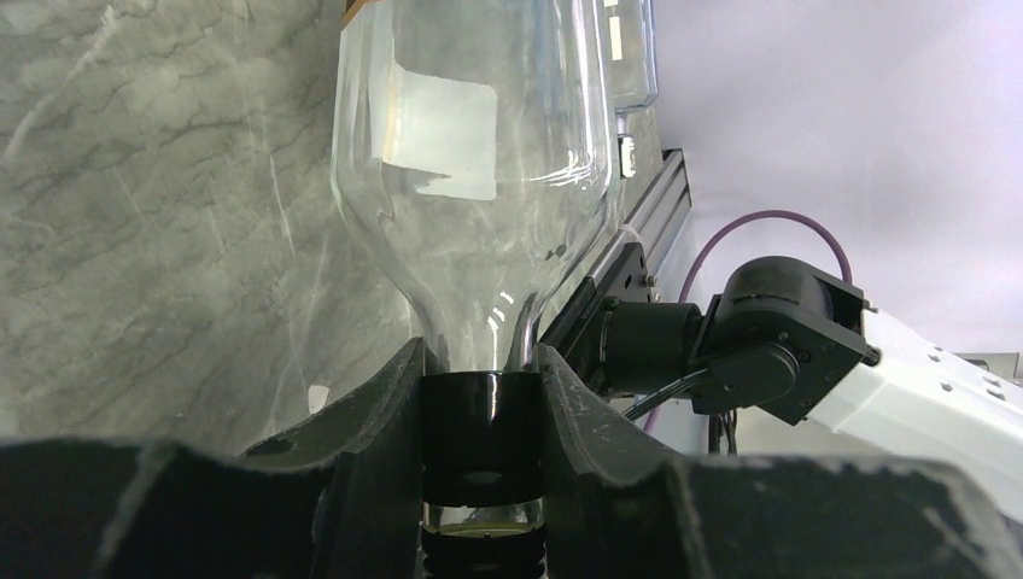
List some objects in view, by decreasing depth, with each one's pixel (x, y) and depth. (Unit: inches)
- clear plastic container: [632, 63], 9.6 in
- clear plastic container: [474, 159], 4.9 in

